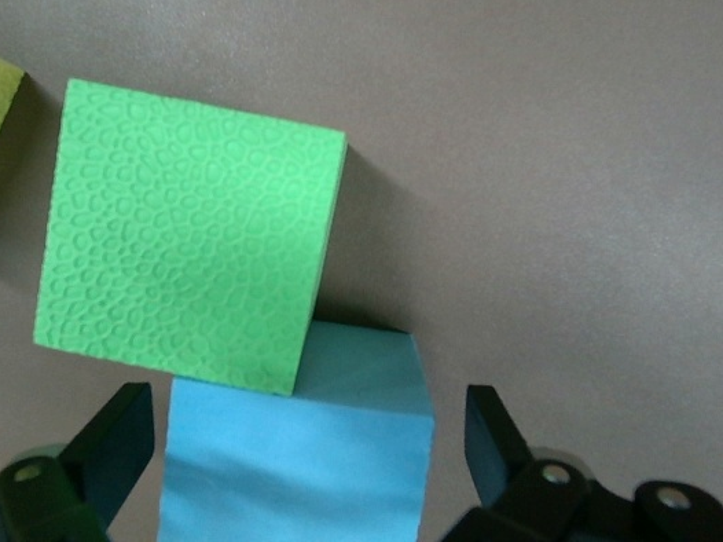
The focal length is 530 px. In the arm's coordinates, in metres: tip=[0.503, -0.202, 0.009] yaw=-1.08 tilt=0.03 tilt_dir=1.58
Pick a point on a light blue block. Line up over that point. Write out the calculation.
Light blue block: at (297, 451)
Going straight down, the gripper lands at: (309, 419)
Error right in the picture ≈ 0.001 m
Error up in the picture ≈ 0.013 m, ignoring height (the point only appears below the landing spot because of the viewpoint)
Picture right, in the arm's axes = (cos(yaw), sin(yaw)) = (cos(-1.08), sin(-1.08)) = (0.471, -0.882)
Picture up, in the arm's axes = (-sin(yaw), cos(yaw)) = (0.882, 0.471)
Move = error right × picture right + error up × picture up = 0.001 × (0.471, -0.882) + 0.013 × (0.882, 0.471) = (0.012, 0.005) m
Goal = tip + move = (0.503, -0.202) + (0.012, 0.005) = (0.515, -0.197) m
Distance to move = √(0.012² + 0.005²) = 0.013 m
Lined up to begin with (within 0.02 m)? 0.013 < 0.02, so yes
